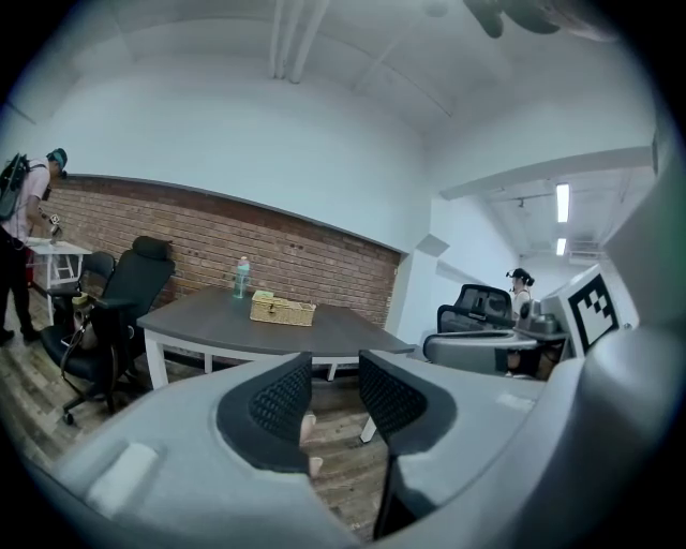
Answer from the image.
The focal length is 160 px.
Operator: The spot at pixel (318, 327) is it farther from camera than the spot at pixel (317, 379)?
Robot: no
Operator: Say the depth of the spot at pixel (387, 212). (Unit: m)
Robot: around 1.50m
Operator: is the spot at pixel (227, 299) closer than 2m to the camera
Robot: yes
